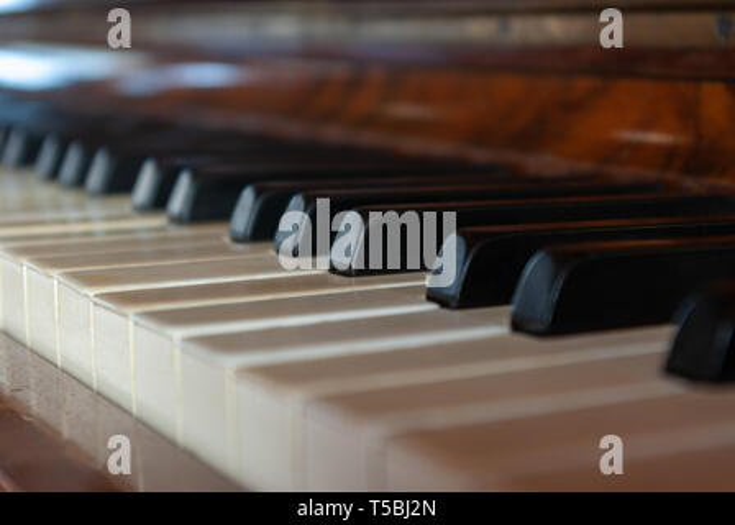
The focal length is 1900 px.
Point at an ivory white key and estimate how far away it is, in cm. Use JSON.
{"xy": [394, 371], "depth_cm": 30.0}
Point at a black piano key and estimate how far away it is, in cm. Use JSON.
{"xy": [451, 196], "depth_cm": 41.8}
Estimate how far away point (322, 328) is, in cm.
32.6
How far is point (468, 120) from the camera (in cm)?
50.9
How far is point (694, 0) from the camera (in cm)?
41.4
